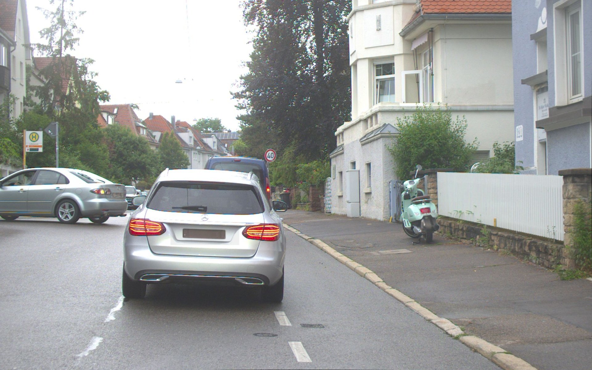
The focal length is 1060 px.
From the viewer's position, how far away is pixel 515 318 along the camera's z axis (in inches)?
420

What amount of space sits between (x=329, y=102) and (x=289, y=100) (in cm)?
163

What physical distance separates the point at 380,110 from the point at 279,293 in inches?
759

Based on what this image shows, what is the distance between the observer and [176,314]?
10674 millimetres

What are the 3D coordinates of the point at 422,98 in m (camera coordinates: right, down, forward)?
(3.82, -2.45, 31.36)

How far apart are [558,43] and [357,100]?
1950cm

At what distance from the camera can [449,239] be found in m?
20.5

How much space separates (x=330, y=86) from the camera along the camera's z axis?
39.8m

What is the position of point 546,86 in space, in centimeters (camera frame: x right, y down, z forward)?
(504, -188, 2107)

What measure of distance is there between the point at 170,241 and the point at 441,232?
9752 millimetres

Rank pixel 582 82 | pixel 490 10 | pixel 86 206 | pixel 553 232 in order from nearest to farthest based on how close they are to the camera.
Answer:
pixel 553 232
pixel 582 82
pixel 86 206
pixel 490 10

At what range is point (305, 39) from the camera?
44.2 m

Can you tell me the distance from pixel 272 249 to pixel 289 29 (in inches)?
1155

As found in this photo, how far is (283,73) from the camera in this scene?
39.9 m

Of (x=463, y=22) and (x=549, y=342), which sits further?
(x=463, y=22)

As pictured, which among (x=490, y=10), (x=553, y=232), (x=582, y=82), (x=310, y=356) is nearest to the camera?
(x=310, y=356)

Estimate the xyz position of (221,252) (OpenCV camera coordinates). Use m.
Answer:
(-0.73, 0.72, 10.72)

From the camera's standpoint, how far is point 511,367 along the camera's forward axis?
26.1 feet

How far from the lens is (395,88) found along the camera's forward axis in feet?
114

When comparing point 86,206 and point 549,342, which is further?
point 86,206

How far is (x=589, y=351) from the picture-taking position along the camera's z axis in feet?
28.1

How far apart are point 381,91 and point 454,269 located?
691 inches

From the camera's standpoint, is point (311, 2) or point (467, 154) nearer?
point (467, 154)
